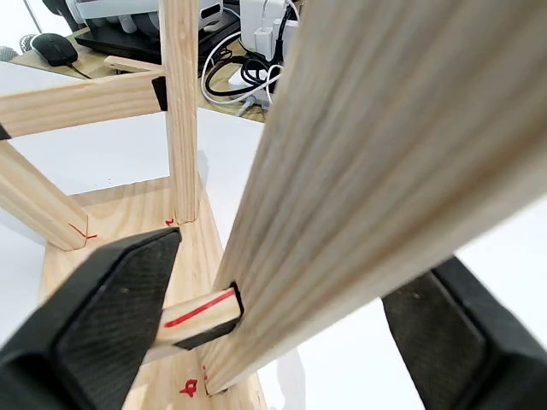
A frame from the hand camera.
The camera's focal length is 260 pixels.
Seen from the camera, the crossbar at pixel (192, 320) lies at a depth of 8.4cm.
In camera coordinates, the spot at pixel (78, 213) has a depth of 21.7cm.
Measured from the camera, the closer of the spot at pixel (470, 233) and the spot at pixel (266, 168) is the spot at pixel (470, 233).
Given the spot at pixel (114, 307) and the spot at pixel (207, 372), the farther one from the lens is the spot at pixel (207, 372).
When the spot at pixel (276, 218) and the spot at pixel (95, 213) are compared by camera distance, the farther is the spot at pixel (95, 213).
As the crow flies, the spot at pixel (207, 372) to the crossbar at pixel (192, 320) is 9.4cm.
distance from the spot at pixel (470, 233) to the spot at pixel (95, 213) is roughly 27.7cm
